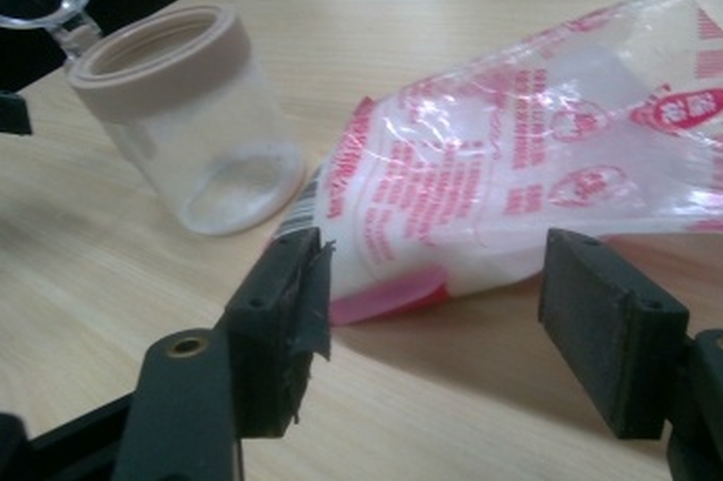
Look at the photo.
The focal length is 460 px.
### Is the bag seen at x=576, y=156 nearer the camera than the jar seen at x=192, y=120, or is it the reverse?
bag

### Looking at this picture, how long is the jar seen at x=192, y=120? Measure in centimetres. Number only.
11.5

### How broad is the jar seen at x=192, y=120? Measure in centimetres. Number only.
7.4

